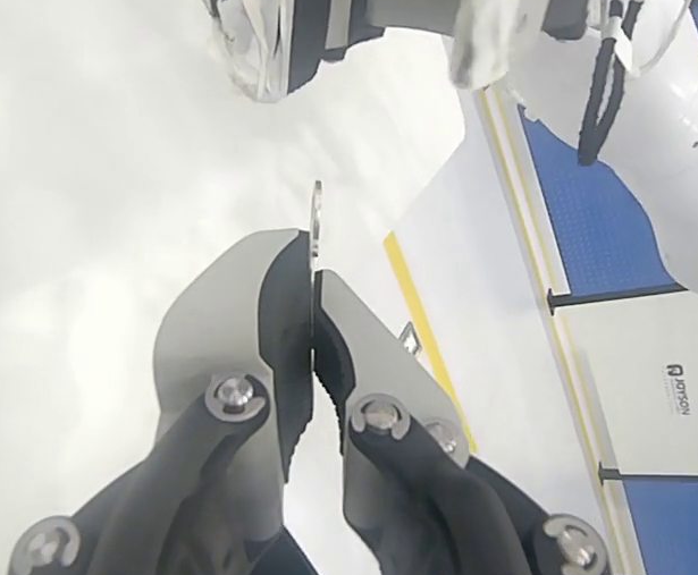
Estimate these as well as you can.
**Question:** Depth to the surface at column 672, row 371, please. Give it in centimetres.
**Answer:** 334.7 centimetres or so.

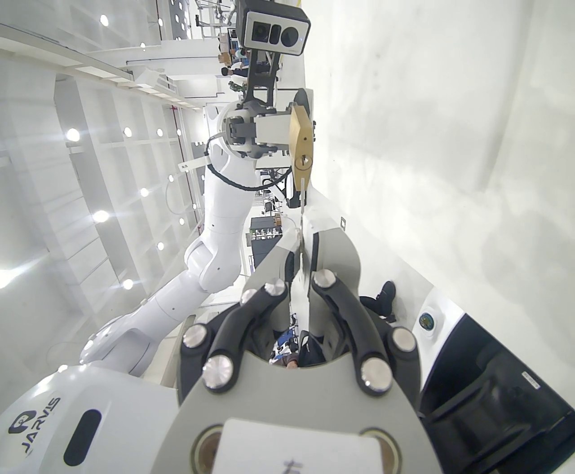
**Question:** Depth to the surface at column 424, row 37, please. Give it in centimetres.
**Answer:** 17.0 centimetres or so.

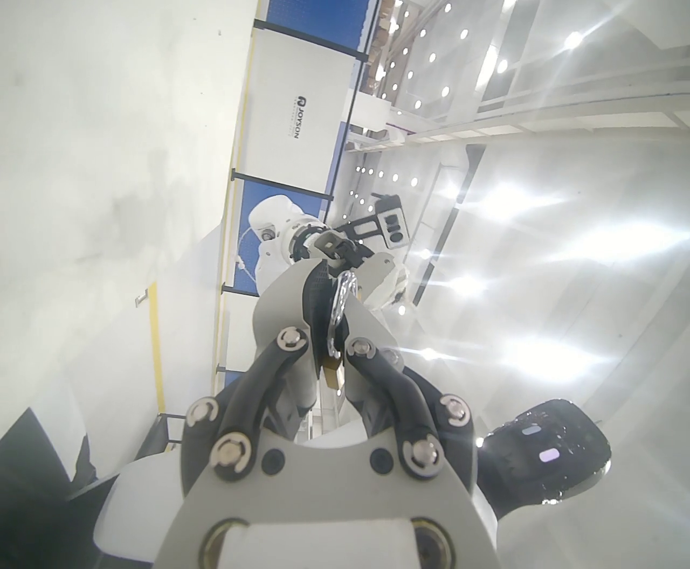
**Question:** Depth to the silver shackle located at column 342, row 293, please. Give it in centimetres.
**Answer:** 11.7 centimetres or so.

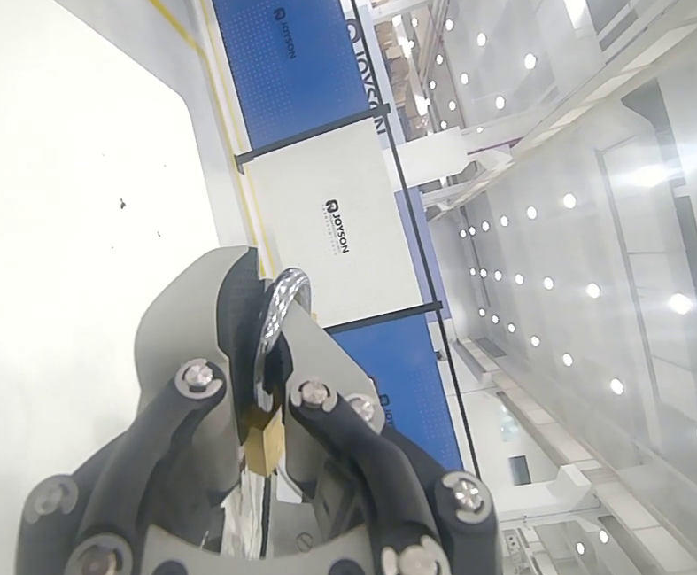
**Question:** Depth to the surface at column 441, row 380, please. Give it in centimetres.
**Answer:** 311.9 centimetres or so.

